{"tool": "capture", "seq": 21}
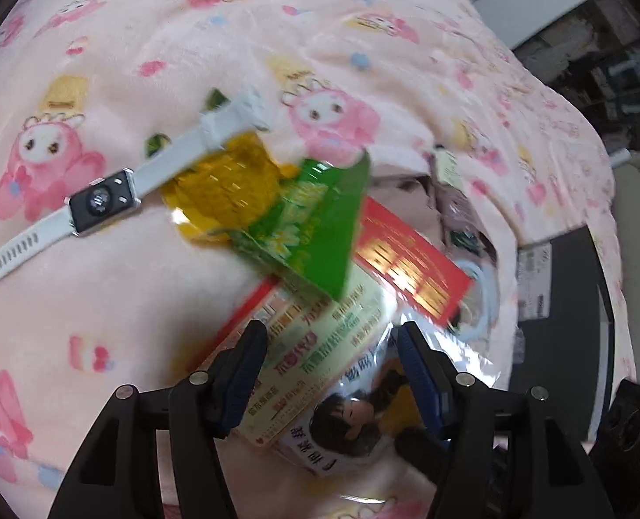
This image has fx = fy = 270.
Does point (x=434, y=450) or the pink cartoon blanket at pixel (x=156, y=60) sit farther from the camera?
the pink cartoon blanket at pixel (x=156, y=60)
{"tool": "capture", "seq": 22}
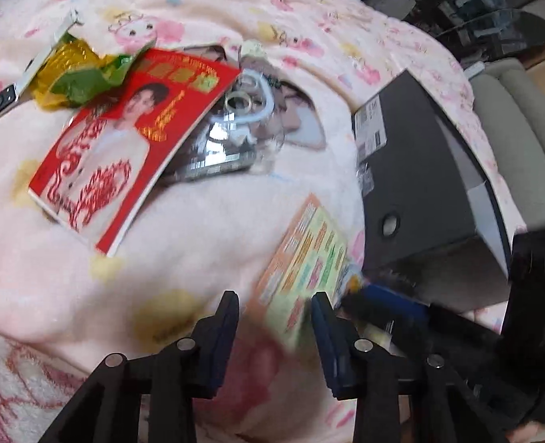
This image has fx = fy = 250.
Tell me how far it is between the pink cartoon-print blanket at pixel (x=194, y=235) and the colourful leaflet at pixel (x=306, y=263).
7.1 cm
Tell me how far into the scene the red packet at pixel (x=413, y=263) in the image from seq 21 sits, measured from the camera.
13.1 cm
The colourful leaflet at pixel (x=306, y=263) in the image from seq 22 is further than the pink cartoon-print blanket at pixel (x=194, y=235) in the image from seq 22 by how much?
2.3 cm
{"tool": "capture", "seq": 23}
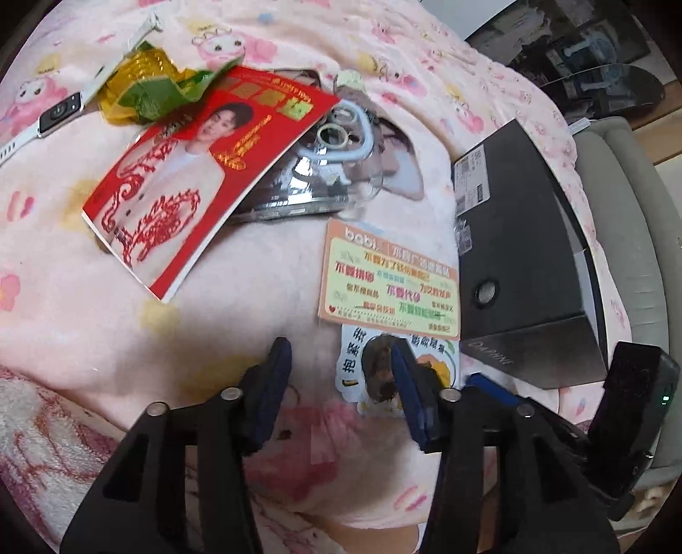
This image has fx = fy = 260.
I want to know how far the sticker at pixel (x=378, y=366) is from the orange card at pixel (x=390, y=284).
4.9 cm
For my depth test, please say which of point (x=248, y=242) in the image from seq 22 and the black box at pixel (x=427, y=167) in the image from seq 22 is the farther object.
the black box at pixel (x=427, y=167) in the image from seq 22
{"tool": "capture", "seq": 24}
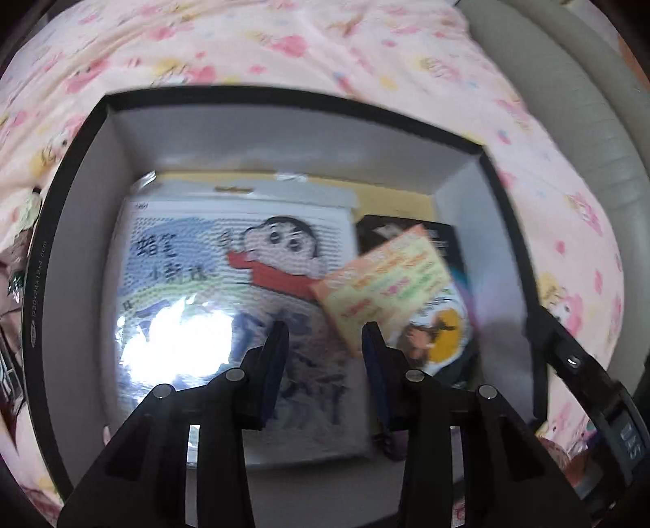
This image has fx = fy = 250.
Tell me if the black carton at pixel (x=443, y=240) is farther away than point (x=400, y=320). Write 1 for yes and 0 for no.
1
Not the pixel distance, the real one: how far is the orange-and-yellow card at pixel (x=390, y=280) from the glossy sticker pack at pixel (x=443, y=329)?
5.7 cm
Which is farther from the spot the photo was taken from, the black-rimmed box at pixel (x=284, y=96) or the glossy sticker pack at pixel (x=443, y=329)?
the glossy sticker pack
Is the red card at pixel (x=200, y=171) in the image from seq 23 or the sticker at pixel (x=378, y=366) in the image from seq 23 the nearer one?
the red card
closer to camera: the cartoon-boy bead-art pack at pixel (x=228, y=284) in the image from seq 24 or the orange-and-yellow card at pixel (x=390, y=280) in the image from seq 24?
the cartoon-boy bead-art pack
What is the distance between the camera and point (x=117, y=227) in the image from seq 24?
12.3 cm
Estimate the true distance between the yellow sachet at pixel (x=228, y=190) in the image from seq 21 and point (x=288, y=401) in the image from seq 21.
10.0 cm
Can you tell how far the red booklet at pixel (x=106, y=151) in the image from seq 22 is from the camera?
10.9 cm
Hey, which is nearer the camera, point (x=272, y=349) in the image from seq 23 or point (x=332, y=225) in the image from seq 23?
point (x=272, y=349) in the image from seq 23
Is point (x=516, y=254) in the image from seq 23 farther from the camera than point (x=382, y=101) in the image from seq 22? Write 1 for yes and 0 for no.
0
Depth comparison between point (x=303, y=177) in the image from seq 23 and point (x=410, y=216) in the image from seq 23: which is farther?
point (x=410, y=216) in the image from seq 23
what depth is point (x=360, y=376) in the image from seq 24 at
14.2 cm
